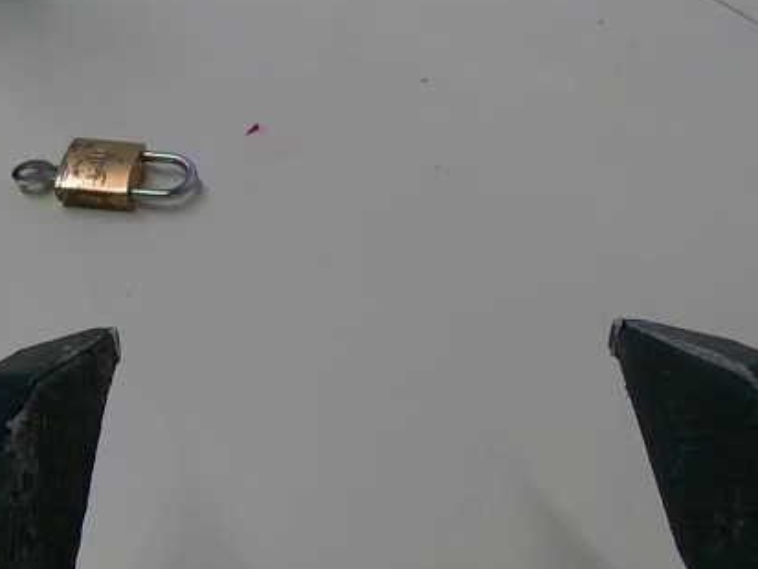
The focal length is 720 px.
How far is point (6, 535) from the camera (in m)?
0.065
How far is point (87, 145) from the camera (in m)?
0.226
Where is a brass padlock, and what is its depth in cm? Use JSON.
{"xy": [101, 173], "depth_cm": 21.9}
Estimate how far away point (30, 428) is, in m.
0.071
